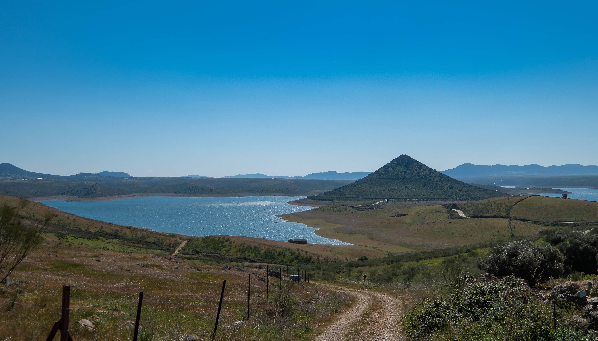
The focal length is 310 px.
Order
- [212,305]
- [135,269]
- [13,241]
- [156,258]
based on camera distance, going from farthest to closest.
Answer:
[156,258] → [135,269] → [212,305] → [13,241]

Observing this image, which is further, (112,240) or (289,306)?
(112,240)

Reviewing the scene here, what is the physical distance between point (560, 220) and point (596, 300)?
273ft

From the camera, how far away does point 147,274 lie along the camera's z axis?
2159 centimetres

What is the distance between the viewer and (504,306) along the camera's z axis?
8.93 meters

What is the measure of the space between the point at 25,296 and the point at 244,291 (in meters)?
10.5

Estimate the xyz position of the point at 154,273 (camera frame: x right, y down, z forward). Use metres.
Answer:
(-10.62, 7.52, 22.70)

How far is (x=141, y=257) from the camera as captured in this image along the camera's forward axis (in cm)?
3155

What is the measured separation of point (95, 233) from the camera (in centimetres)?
5194

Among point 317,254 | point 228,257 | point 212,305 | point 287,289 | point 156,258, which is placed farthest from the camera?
point 317,254

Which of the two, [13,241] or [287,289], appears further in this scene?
[287,289]

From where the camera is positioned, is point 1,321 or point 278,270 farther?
point 278,270

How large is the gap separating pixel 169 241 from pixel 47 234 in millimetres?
18092

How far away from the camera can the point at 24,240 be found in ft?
37.7

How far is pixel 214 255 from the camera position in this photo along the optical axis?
4459 cm

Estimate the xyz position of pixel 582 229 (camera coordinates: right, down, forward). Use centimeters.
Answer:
(2751, 575, 3003)

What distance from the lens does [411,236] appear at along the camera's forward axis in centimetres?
7638

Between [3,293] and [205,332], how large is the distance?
7102 mm

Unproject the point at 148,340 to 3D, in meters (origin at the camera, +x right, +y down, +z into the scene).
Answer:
(-3.64, 4.11, 7.51)

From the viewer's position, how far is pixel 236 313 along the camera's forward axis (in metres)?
13.1

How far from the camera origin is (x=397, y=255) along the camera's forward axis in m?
53.6

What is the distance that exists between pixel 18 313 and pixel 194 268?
71.1 feet

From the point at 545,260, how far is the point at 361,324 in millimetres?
11383
